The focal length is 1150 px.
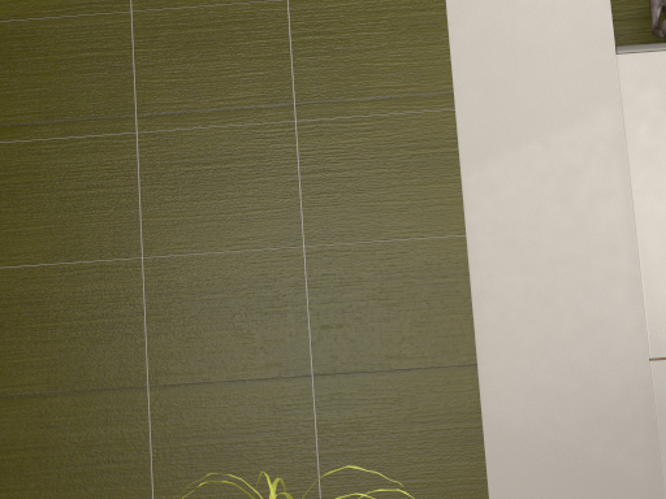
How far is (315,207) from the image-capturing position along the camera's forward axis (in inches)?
146

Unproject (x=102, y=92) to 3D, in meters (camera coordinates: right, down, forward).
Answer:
(-0.76, -0.52, 3.78)

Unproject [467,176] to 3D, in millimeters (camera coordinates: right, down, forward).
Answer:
(433, -237, 3723)

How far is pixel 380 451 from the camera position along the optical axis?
3.60 m

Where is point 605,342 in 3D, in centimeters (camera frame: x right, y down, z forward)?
(85, 29, 364)

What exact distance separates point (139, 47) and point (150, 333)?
3.11 feet

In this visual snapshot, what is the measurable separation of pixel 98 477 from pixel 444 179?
1.45m

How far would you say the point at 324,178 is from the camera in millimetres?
3727

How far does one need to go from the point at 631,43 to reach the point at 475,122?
889mm

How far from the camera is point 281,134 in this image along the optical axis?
3.75m

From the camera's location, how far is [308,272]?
3684mm

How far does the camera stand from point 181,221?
371 centimetres

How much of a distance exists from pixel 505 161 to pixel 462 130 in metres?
0.17

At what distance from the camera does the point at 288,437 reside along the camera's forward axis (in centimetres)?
361

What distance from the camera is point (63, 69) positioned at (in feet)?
12.4

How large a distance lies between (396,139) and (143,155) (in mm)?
823

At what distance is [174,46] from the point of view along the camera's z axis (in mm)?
3799

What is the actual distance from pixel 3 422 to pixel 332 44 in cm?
161
